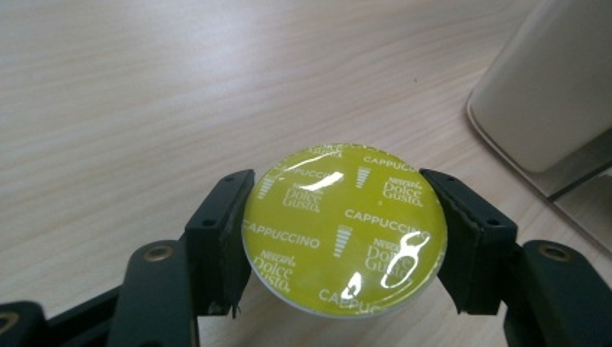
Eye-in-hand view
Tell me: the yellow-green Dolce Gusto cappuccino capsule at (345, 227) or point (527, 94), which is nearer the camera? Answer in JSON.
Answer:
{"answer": "yellow-green Dolce Gusto cappuccino capsule at (345, 227)"}
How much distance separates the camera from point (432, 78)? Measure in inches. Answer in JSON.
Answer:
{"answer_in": 8.7}
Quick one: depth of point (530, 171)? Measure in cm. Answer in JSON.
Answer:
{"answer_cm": 18.0}
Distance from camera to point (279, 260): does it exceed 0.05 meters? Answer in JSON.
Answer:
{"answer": true}
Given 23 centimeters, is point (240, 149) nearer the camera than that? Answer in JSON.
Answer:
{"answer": true}
